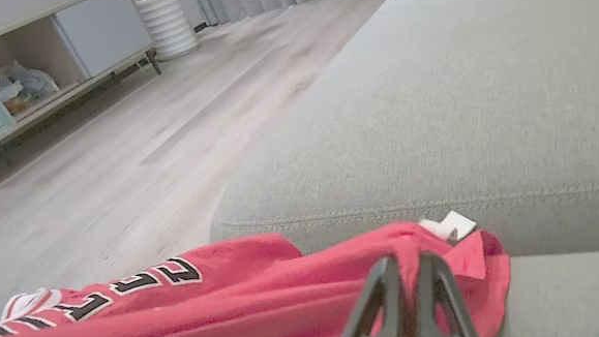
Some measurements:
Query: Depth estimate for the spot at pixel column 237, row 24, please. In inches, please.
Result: 148.4
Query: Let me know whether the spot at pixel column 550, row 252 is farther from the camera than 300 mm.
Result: yes
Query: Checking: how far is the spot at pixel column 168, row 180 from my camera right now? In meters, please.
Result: 1.670
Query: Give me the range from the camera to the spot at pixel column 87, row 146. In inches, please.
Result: 92.7
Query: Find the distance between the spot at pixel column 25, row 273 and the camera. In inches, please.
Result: 57.5
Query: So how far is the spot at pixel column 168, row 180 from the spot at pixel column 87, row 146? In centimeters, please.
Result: 84.0
